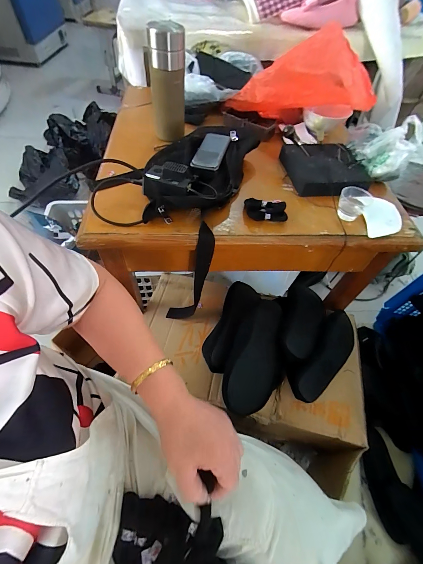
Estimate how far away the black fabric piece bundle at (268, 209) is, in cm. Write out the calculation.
Opposite edges: (243, 209), (286, 214)
Actual span across the line of sight: about 7.9 cm
Span in pixels = sqrt((286 - 243)^2 + (214 - 209)^2) = 43 px
Focal length: about 260 px
Distance = focal length * actual span / span in pixels = 260 * 7.9 / 43 = 47.8 cm
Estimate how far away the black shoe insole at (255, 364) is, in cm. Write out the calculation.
Opposite edges: (274, 300), (240, 415)
Actual span across the line of sight: about 26.0 cm
Span in pixels = sqrt((274 - 240)^2 + (415 - 300)^2) = 120 px
Distance = focal length * actual span / span in pixels = 260 * 26.0 / 120 = 56.3 cm
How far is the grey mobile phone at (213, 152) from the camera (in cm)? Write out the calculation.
Opposite edges: (218, 134), (202, 169)
Actual span across the line of sight: about 7.6 cm
Span in pixels = sqrt((218 - 202)^2 + (169 - 134)^2) = 38 px
Distance = focal length * actual span / span in pixels = 260 * 7.6 / 38 = 52.0 cm
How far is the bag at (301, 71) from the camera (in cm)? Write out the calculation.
Opposite edges: (225, 102), (375, 102)
Actual span across the line of sight: about 34.9 cm
Span in pixels = 375 - 225 = 150 px
Distance = focal length * actual span / span in pixels = 260 * 34.9 / 150 = 60.5 cm
